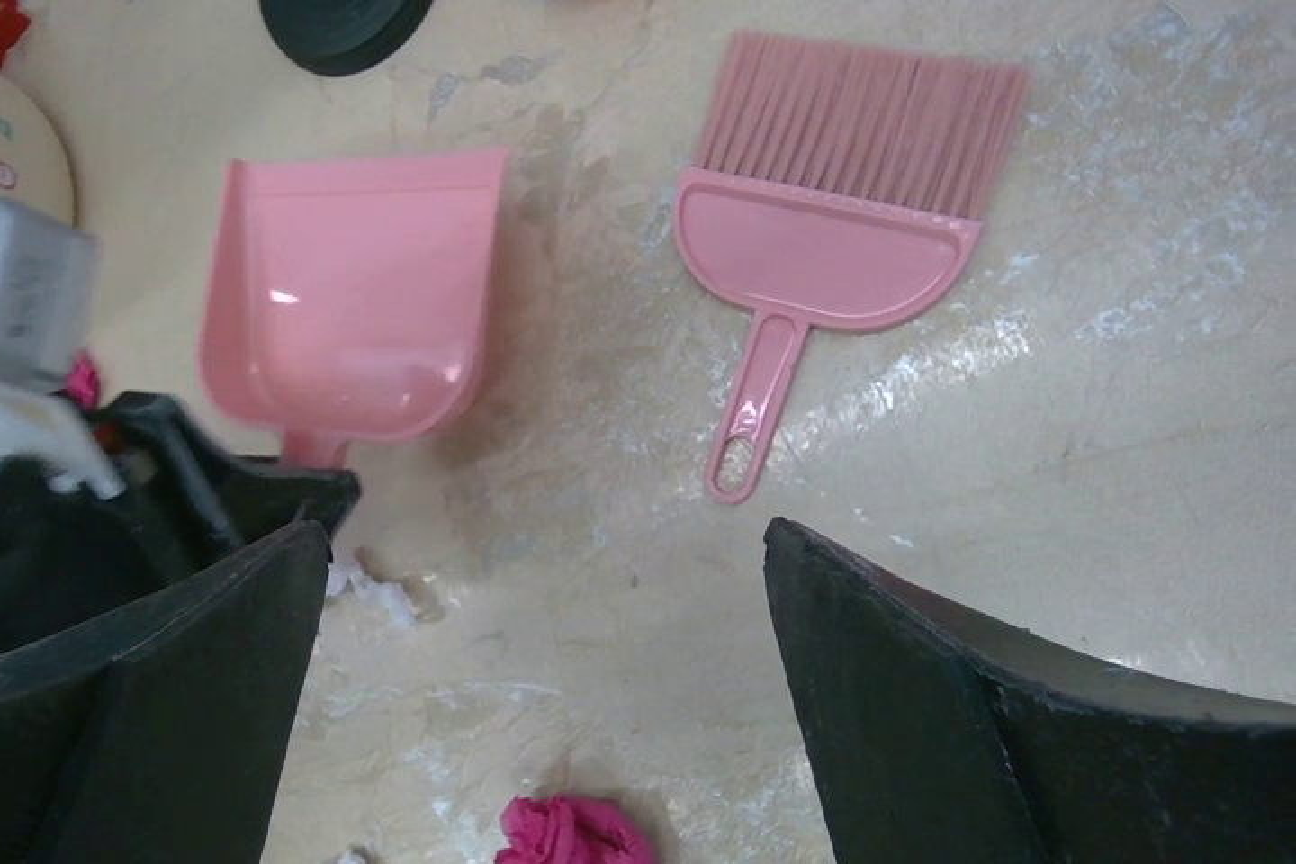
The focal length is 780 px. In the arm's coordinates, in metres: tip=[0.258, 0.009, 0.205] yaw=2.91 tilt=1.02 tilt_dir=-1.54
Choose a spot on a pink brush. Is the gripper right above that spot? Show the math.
Pink brush: at (832, 193)
Where the gripper would land: (721, 572)
Error right in the image: about 0.052 m
Error up in the image: about 0.153 m
Image right, in the arm's axes = (cos(yaw), sin(yaw)) = (cos(2.91), sin(2.91)) = (-0.973, 0.230)
Image up, in the arm's axes = (-sin(yaw), cos(yaw)) = (-0.230, -0.973)
Move = error right * image right + error up * image up = 0.052 * (-0.973, 0.230) + 0.153 * (-0.230, -0.973) = (-0.086, -0.137) m
New position = tip + move = (0.258, 0.009) + (-0.086, -0.137) = (0.172, -0.128) m
Distance to move = sqrt((-0.086)^2 + (-0.137)^2) = 0.162 m
Lined up (within 0.02 m)? 0.162 >= 0.02, so no
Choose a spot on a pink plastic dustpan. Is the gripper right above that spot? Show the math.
Pink plastic dustpan: at (350, 270)
Where the gripper would land: (721, 572)
Error right in the image: about -0.157 m
Error up in the image: about 0.137 m
Image right, in the arm's axes = (cos(yaw), sin(yaw)) = (cos(2.91), sin(2.91)) = (-0.973, 0.230)
Image up, in the arm's axes = (-sin(yaw), cos(yaw)) = (-0.230, -0.973)
Move = error right * image right + error up * image up = -0.157 * (-0.973, 0.230) + 0.137 * (-0.230, -0.973) = (0.121, -0.169) m
New position = tip + move = (0.258, 0.009) + (0.121, -0.169) = (0.379, -0.160) m
Distance to move = sqrt(0.121^2 + (-0.169)^2) = 0.208 m
Lined up (within 0.02 m)? 0.208 >= 0.02, so no
